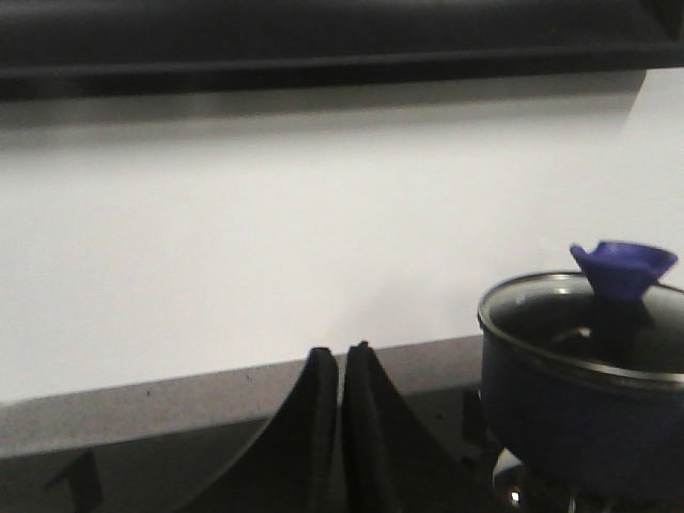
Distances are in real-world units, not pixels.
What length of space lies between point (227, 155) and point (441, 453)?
45.6 cm

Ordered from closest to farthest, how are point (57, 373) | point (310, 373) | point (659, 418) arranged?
point (310, 373) → point (659, 418) → point (57, 373)

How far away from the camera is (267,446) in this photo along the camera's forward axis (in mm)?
74

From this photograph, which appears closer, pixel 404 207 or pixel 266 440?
pixel 266 440

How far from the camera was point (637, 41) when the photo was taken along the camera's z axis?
1.616ft

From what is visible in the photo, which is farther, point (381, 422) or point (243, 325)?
point (243, 325)

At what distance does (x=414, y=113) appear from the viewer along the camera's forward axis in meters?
0.530

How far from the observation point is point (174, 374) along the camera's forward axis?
56.4 cm

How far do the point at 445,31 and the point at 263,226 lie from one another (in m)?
0.248

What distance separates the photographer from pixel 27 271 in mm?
494

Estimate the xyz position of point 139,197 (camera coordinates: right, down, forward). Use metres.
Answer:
(-0.189, -0.035, 0.493)

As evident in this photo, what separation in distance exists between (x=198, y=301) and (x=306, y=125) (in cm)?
21.0

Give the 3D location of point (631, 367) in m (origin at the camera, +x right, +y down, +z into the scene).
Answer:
(0.147, 0.067, 0.272)

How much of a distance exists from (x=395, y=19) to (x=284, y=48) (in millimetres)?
102

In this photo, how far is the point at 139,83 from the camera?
40.6 cm

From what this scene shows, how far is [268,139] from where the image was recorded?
1.658ft

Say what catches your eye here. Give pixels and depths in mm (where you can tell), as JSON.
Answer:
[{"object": "glass lid", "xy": [583, 320]}, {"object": "pot", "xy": [566, 418], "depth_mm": 286}]

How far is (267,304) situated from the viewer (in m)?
0.559
